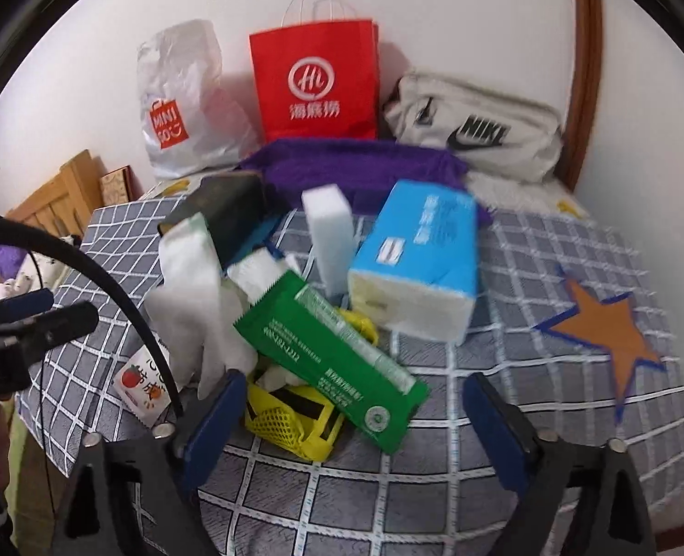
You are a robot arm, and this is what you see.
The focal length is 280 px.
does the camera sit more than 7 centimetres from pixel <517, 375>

Yep

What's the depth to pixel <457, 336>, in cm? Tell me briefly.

Estimated at 19 centimetres.

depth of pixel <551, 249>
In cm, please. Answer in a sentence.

It's roughly 28 centimetres from the lens.

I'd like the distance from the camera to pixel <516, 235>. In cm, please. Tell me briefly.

Roughly 30 centimetres.

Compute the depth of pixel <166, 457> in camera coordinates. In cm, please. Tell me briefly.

5 centimetres or so.

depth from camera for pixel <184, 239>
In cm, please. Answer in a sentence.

I'd estimate 18 centimetres.

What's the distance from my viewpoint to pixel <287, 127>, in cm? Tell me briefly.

About 50 centimetres.

